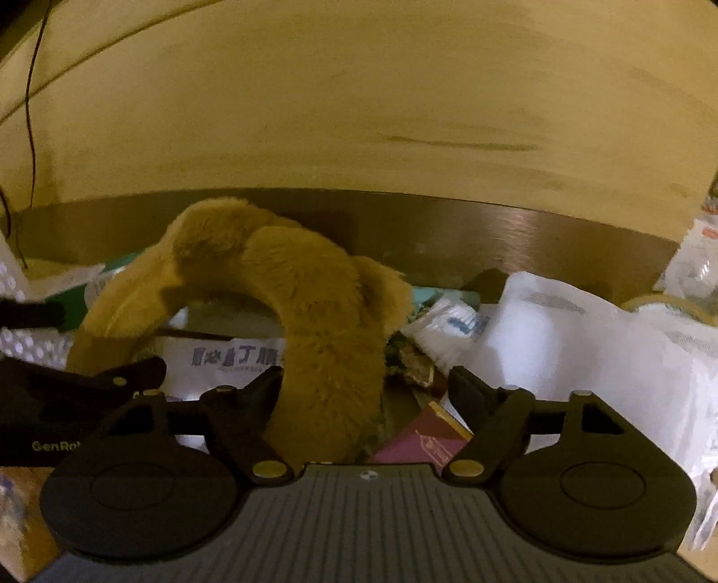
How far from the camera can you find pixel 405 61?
0.406 feet

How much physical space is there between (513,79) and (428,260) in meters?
0.123

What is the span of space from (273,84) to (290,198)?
0.230 feet

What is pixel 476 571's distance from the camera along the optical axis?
0.033m

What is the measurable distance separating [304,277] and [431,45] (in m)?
0.119

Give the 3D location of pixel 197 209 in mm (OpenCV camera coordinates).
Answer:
(-89, -43, 157)

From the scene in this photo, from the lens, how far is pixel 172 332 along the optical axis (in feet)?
0.610

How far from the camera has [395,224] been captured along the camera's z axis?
0.636ft

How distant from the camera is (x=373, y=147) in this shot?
16.0cm

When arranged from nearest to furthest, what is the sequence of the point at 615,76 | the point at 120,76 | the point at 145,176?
1. the point at 615,76
2. the point at 120,76
3. the point at 145,176

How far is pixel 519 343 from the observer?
14.1 centimetres

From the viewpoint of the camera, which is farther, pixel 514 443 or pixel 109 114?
pixel 109 114

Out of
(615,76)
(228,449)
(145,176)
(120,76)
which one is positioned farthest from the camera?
(145,176)

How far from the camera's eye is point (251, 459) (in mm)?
58

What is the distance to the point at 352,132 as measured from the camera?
154 millimetres

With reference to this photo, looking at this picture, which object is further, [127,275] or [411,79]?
[127,275]

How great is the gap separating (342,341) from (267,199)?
106 millimetres

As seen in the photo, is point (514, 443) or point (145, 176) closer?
point (514, 443)

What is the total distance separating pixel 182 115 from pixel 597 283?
0.948 ft

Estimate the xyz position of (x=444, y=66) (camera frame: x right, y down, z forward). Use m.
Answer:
(0.034, -0.101, 0.123)

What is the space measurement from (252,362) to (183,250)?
69 mm

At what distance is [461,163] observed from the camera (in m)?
0.158

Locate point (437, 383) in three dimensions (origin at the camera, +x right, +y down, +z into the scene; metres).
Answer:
(0.037, 0.049, 0.171)
